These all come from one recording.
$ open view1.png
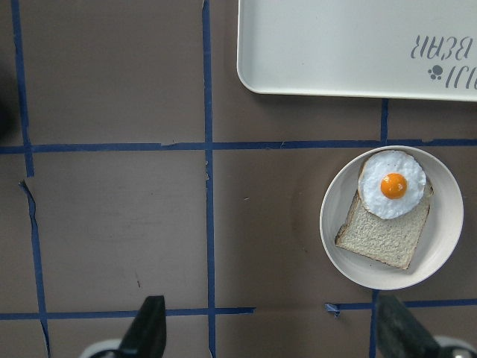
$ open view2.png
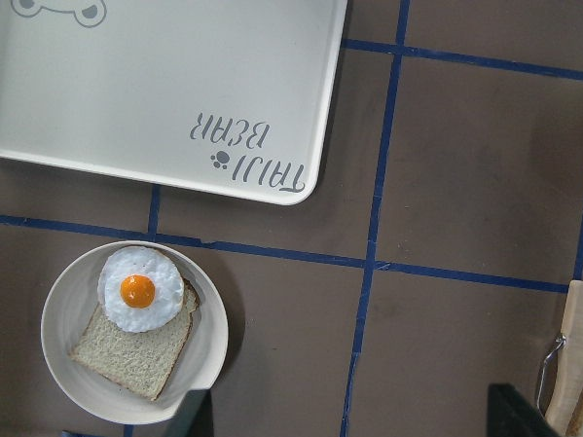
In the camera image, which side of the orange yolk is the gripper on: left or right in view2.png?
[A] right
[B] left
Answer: A
